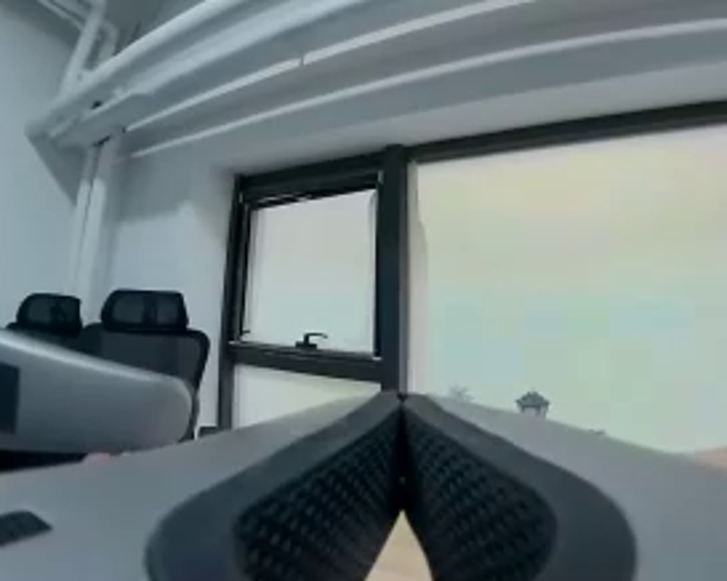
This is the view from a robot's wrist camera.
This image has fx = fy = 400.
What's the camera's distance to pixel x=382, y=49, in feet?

4.0

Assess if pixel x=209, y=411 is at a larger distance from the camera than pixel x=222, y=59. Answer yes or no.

Yes.

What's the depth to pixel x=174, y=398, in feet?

0.4

